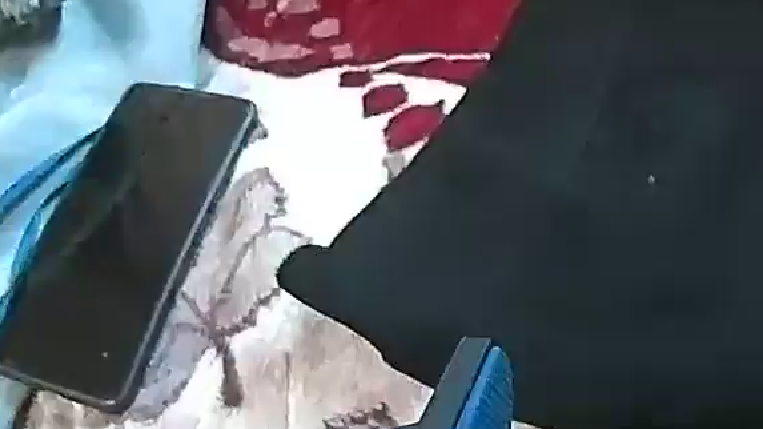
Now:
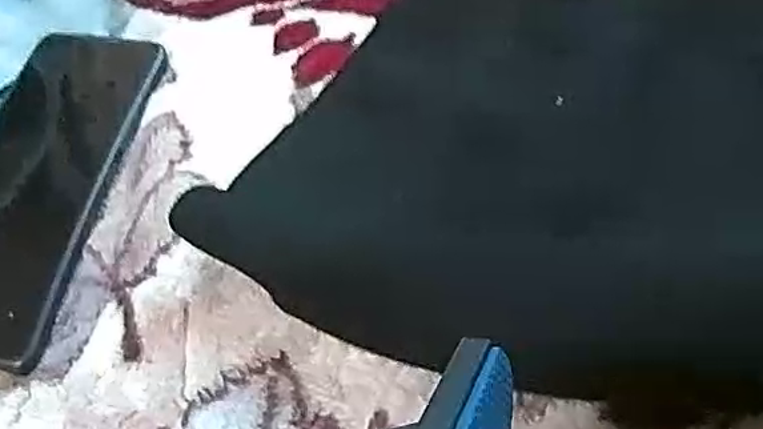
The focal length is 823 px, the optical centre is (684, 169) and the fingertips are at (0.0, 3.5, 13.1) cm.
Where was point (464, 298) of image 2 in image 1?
[551, 358]
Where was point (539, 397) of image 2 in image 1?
out of view
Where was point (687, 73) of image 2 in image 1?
[758, 152]
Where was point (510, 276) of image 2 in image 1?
[594, 340]
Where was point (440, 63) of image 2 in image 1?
[526, 134]
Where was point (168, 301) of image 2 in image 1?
[269, 352]
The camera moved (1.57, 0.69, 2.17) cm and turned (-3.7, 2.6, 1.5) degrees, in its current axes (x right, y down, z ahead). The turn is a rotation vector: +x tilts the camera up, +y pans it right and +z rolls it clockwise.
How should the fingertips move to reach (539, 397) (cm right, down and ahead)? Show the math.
Same point in image 1: out of view, so can't triangulate
Depth by eye ≈ 21.7 cm
Right of the camera ≈ -4.0 cm
Down from the camera ≈ 6.2 cm
Offset = (right, down, depth) - fingertips = (-4.0, 6.2, 21.7) - (0.0, 3.5, 13.1) = (-4.0, 2.7, 8.6) cm
Would closing now pinch that exact spot? no
